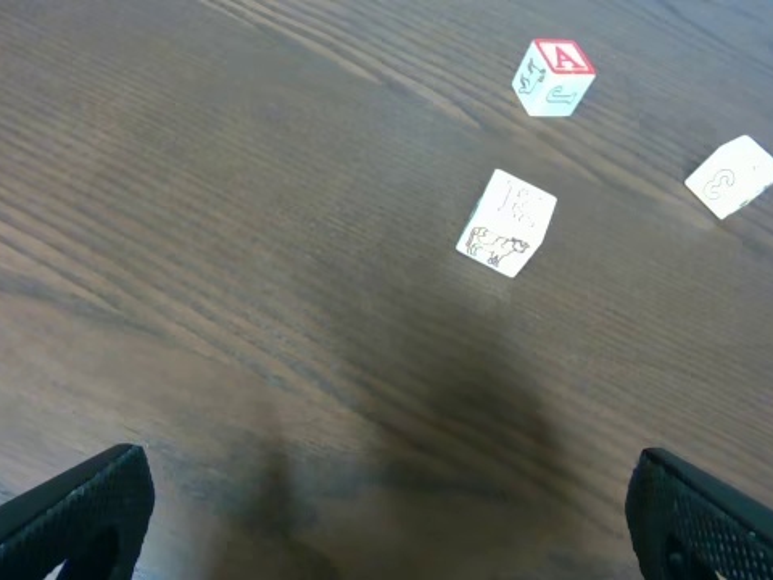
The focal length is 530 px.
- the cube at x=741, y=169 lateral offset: Right: 19 centimetres
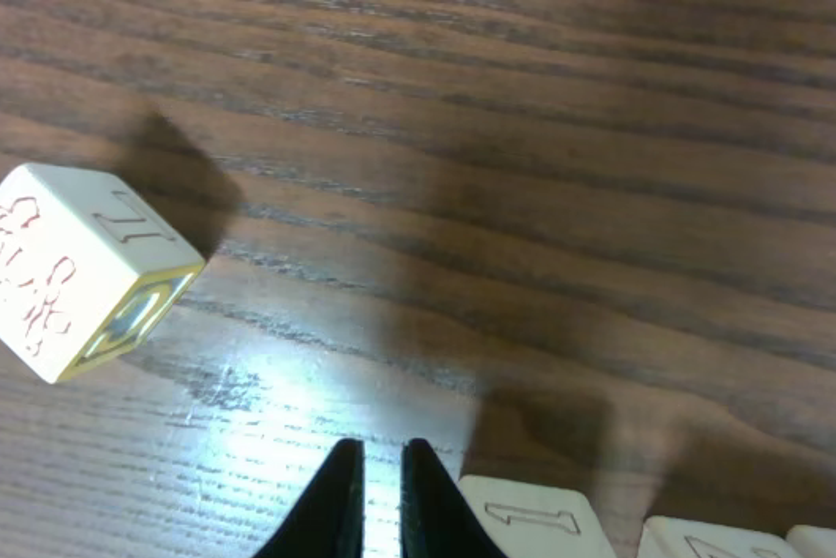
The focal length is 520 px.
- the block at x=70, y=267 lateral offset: Left: 5 centimetres
